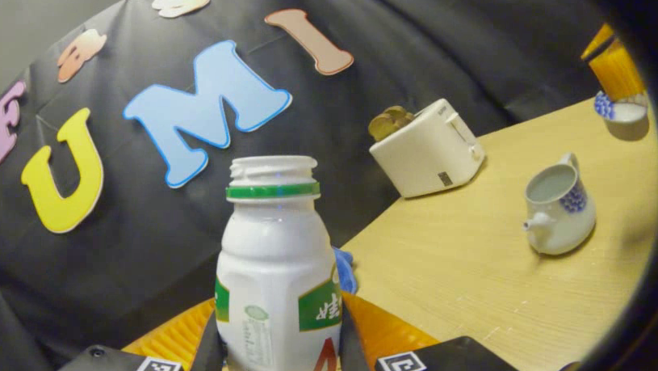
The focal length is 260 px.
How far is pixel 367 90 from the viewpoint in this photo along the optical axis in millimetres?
707

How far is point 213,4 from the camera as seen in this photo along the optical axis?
589 millimetres

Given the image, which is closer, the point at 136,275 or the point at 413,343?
the point at 413,343

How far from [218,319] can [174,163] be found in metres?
0.552

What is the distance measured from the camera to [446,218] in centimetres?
44.8

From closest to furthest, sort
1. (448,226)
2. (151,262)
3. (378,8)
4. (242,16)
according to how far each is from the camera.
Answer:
(448,226)
(151,262)
(242,16)
(378,8)

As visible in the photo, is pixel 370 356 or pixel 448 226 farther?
pixel 448 226

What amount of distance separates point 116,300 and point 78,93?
69.9 cm

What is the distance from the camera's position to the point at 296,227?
0.096m

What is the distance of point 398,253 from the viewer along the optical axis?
1.438 ft

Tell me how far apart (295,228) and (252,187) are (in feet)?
0.077

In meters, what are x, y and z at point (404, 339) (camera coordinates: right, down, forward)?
(0.035, 0.070, 0.086)

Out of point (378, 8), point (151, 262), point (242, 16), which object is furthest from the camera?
point (378, 8)

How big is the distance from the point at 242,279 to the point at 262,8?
90.5 centimetres

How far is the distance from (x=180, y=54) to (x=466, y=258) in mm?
821

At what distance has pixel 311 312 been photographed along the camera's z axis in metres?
0.090

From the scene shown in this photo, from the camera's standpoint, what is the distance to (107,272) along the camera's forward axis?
1.497 ft

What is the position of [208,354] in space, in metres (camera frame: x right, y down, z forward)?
(-0.041, 0.074, 0.072)

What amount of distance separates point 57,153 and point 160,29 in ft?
1.746

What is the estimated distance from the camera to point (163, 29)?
0.536 metres

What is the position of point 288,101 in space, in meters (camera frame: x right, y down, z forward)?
(-0.096, -0.240, 0.623)

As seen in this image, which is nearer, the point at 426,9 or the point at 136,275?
the point at 136,275

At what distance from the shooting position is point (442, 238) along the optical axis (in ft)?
1.287
